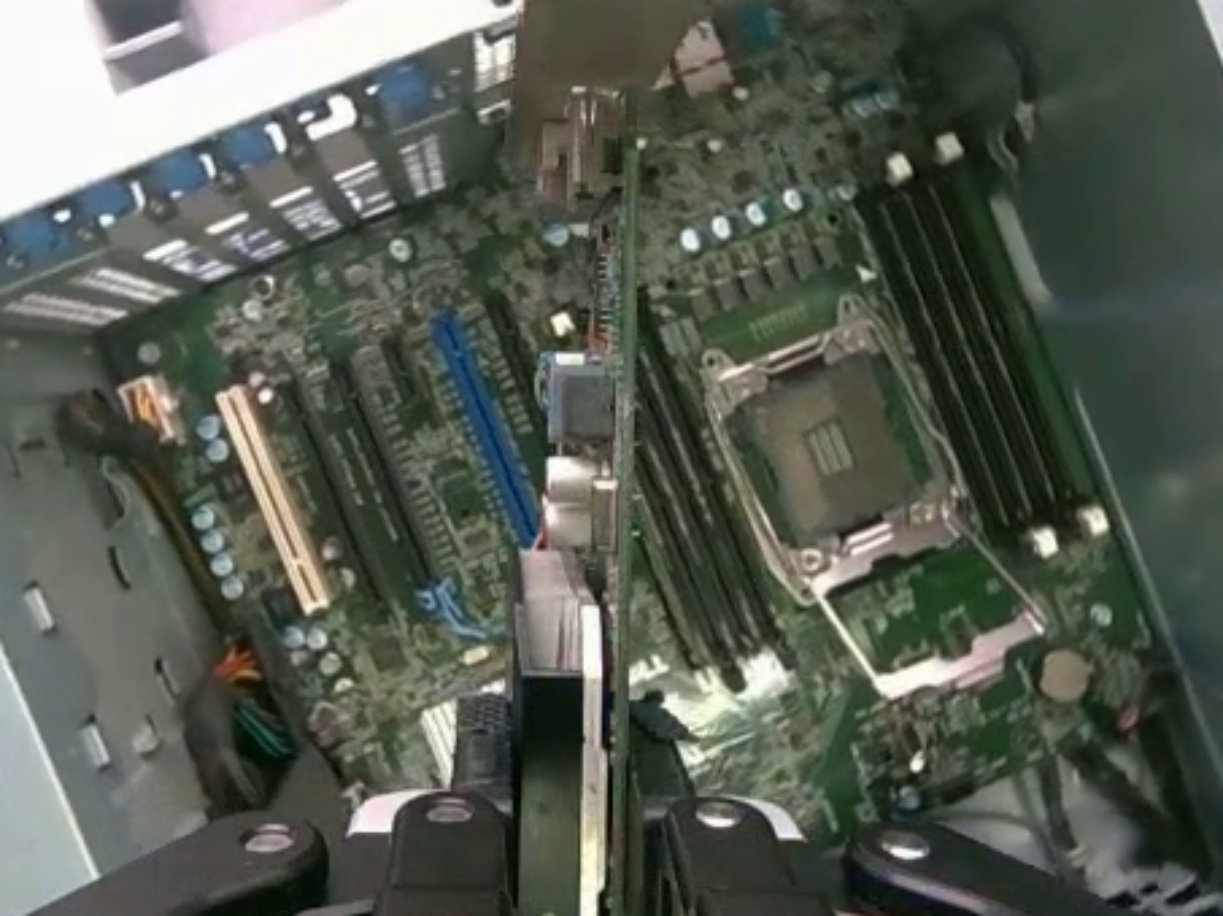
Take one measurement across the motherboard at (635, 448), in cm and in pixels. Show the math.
Actual size ≈ 28.2 cm
Edge pixels: (494, 165), (828, 834)
Size in the image = sqrt((828 - 494)^2 + (834 - 165)^2) = 748 px
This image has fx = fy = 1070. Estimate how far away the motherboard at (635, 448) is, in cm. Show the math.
Distance = focal length * actual size / size in the image = 1070 * 28.2 / 748 = 40.3 cm
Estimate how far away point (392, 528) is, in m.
0.395
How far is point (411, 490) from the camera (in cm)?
39.6
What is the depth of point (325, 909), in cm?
9.5
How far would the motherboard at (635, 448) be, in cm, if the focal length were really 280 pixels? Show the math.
Distance = focal length * actual size / size in the image = 280 * 28.2 / 748 = 10.6 cm
